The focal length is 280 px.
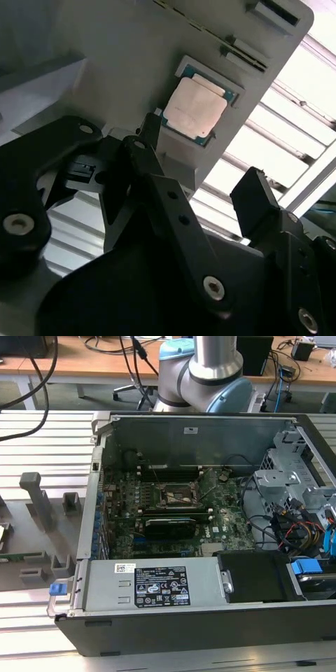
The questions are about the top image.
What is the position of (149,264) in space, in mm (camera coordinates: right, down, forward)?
(-5, 25, 72)

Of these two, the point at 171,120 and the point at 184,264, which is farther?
the point at 171,120

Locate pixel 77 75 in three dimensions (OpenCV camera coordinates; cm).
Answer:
(-7.4, -7.5, 23.0)

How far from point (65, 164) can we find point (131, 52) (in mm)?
158

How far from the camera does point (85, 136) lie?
102mm

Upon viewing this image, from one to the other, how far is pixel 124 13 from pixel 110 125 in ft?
0.303

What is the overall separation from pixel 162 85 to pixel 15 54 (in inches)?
4.81

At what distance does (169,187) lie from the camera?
0.290 feet

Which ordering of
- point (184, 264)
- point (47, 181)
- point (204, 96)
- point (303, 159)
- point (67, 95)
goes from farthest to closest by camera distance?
1. point (303, 159)
2. point (67, 95)
3. point (204, 96)
4. point (47, 181)
5. point (184, 264)

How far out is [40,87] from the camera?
16.7 cm

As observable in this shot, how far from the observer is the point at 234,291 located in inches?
2.50

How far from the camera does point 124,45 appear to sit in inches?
8.67

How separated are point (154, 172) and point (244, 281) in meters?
0.045

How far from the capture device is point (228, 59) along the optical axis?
0.198m

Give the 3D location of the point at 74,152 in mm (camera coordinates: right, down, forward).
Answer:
(-31, -5, 95)

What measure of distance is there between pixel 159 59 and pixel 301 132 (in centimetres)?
14.6

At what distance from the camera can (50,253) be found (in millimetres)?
346

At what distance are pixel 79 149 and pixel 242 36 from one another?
17.3 centimetres

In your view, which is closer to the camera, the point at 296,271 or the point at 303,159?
the point at 296,271

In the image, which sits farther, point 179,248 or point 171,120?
point 171,120

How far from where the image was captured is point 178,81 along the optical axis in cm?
22.4

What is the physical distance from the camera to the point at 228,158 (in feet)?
0.883

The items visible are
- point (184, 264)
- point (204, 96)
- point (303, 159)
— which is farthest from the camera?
point (303, 159)
